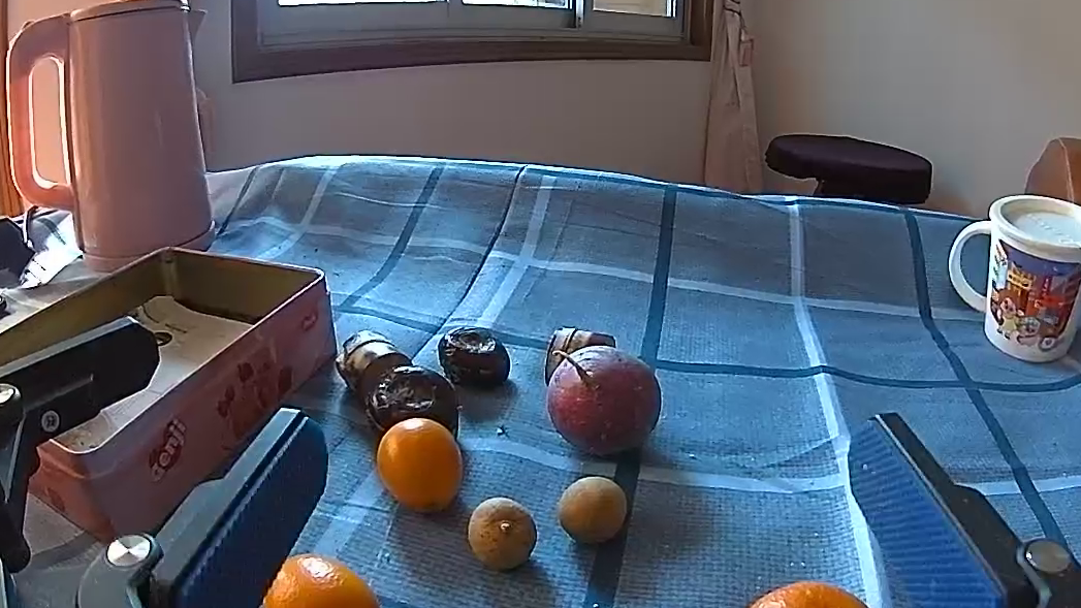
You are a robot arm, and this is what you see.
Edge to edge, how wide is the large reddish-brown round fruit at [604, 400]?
~5.1 cm
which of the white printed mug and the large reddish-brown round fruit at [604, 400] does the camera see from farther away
the white printed mug
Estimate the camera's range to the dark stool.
~194.8 cm
